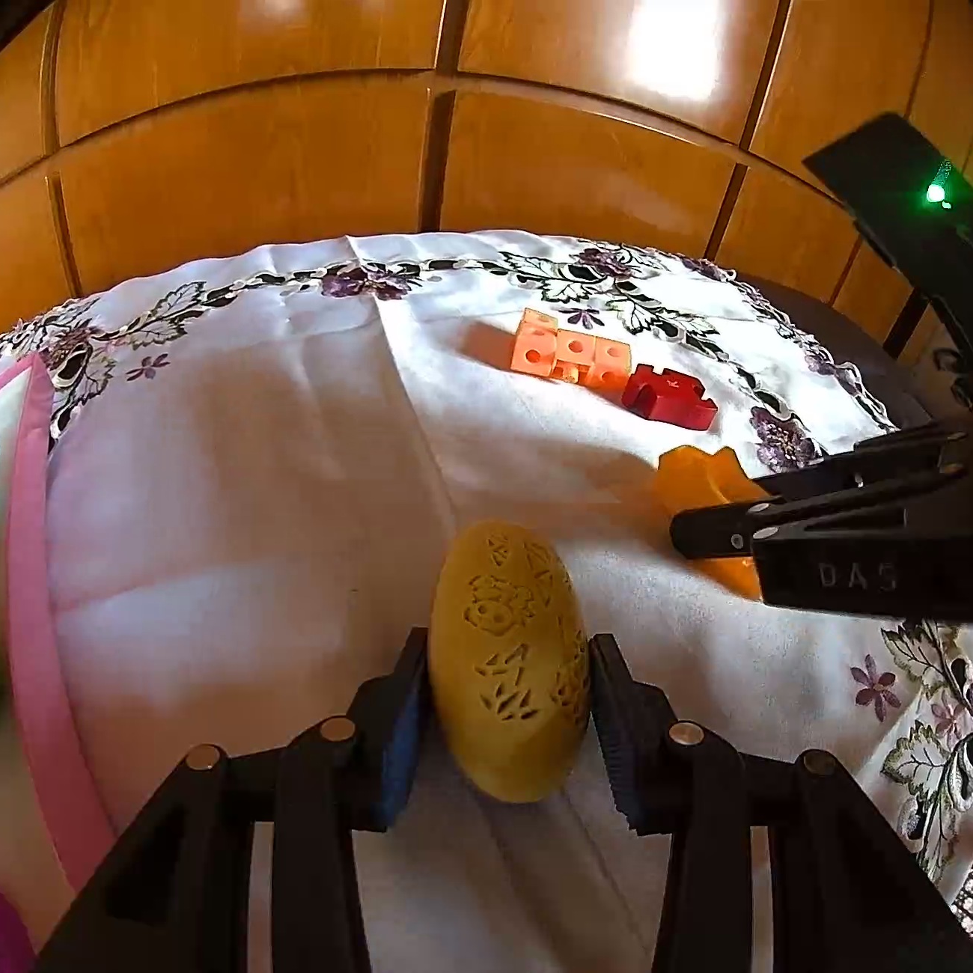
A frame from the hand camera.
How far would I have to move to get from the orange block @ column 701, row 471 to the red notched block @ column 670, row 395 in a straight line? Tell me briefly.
It comes to 6.5cm.
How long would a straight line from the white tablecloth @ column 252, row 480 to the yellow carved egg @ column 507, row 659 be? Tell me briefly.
Approximately 11.8cm.
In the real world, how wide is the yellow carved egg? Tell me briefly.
3.6cm or so.
